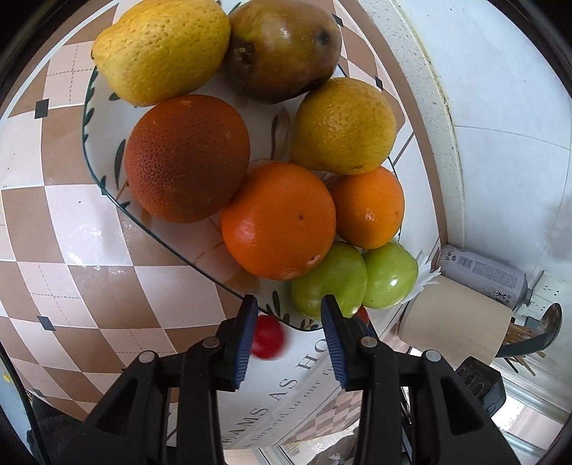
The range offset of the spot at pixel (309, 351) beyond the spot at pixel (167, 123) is 6.7 inches.
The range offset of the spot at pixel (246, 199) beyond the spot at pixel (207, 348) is 1.0 inches.
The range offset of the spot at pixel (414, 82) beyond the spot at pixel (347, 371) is 4.8 inches.
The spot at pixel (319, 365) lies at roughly 9.9 inches from the camera.
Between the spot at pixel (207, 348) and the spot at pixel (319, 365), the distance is 8.9 inches.
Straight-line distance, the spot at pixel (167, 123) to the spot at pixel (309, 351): 9.6 inches.
